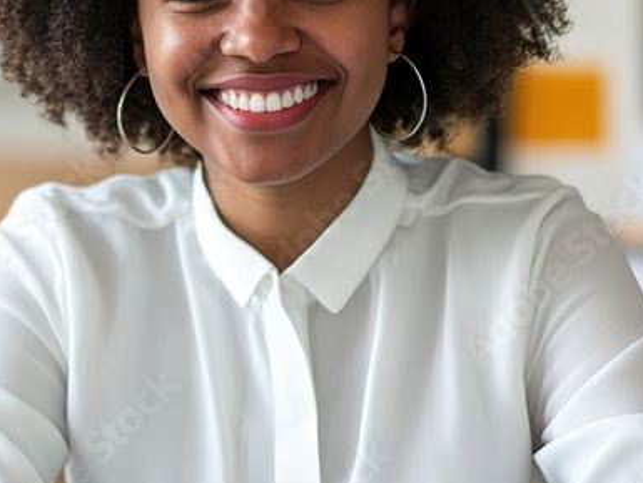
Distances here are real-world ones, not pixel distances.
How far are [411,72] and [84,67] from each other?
26 cm

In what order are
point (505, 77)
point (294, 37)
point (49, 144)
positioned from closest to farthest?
1. point (294, 37)
2. point (505, 77)
3. point (49, 144)

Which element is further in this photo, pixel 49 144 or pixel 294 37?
pixel 49 144

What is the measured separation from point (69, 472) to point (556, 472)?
35cm

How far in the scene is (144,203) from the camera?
4.31ft

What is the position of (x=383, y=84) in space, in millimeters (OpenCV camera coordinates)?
(45, -115, 1247)

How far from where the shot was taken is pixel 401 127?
142cm

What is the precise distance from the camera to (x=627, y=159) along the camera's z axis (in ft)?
9.54

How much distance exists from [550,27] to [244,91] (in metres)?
0.33

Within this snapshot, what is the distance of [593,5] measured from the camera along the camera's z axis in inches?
113

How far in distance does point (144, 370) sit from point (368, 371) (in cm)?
16

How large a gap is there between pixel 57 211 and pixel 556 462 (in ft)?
1.35

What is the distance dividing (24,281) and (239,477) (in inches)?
8.4

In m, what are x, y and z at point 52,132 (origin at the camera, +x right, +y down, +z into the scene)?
(-0.45, -0.18, 2.82)

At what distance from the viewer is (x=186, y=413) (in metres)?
1.22

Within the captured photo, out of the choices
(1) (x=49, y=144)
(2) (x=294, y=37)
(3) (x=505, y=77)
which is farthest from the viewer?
(1) (x=49, y=144)

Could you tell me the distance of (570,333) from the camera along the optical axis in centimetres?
120

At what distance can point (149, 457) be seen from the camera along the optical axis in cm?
121

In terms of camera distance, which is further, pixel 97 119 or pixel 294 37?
pixel 97 119

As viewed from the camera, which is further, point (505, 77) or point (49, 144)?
point (49, 144)

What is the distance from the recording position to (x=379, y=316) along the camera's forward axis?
124 cm

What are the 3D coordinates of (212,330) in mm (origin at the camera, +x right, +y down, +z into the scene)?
(-79, 64, 1238)

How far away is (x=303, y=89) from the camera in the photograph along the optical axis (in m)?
1.18
